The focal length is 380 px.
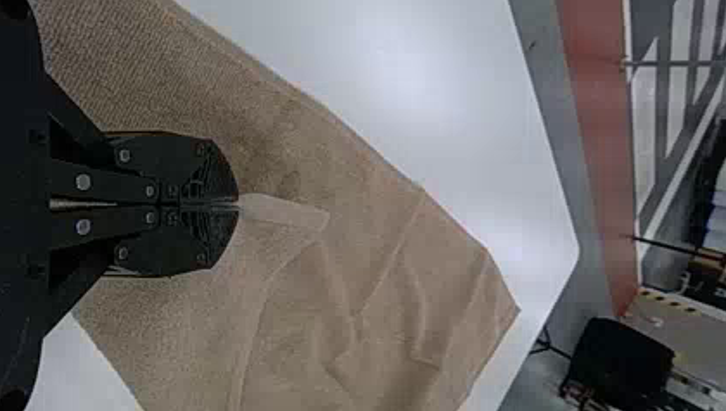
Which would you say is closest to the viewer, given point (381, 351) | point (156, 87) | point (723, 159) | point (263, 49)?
point (156, 87)

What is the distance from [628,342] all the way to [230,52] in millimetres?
4942

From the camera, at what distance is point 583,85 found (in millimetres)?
2588

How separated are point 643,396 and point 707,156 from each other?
5.425 metres

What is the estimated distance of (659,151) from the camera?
14.631 feet

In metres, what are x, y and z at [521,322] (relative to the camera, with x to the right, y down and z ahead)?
(0.312, 0.230, 0.735)

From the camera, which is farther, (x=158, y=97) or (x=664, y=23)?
(x=664, y=23)

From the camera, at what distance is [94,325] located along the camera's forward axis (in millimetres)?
235

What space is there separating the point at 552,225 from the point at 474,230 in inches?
10.65

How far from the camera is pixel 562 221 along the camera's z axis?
0.735m

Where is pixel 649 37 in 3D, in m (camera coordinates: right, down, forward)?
(2.493, -1.470, 3.220)

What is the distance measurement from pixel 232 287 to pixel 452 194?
283 millimetres

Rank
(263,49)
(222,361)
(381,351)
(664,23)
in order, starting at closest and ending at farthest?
(263,49)
(222,361)
(381,351)
(664,23)

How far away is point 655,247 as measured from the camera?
5.856 metres

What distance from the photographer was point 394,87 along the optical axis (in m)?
0.356

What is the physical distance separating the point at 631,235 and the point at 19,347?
18.821ft

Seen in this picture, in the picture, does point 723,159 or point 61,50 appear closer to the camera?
point 61,50

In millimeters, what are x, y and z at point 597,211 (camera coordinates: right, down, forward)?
(2219, 57, 3519)

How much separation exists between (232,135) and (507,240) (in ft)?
1.562

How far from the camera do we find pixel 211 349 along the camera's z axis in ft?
0.963

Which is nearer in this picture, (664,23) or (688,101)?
(664,23)

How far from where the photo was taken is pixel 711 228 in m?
7.155

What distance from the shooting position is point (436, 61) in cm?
38.3
